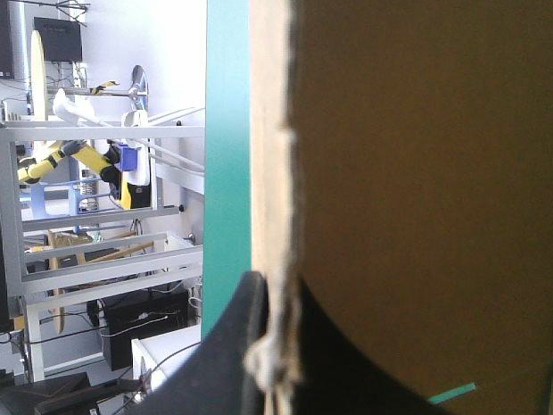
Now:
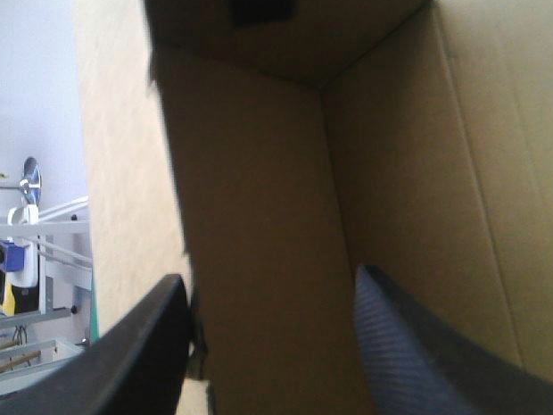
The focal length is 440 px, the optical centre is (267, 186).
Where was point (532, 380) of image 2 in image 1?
on the gripper
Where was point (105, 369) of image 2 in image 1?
on the gripper
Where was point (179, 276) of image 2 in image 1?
on the gripper
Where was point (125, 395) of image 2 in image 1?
on the gripper
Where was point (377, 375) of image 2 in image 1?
on the gripper
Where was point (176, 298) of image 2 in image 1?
on the gripper
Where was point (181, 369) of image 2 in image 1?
on the gripper
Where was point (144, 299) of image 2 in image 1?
on the gripper
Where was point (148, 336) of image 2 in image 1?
on the gripper
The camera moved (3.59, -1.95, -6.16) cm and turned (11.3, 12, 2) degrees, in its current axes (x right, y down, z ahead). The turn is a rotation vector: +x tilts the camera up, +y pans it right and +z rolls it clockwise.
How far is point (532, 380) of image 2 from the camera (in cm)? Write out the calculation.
Same point in image 1: it moves with the camera, so can't triangulate
Estimated depth ~ 6.7 cm
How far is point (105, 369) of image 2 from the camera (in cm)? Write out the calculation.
Same point in image 1: it moves with the camera, so can't triangulate
Estimated depth ~ 7.4 cm
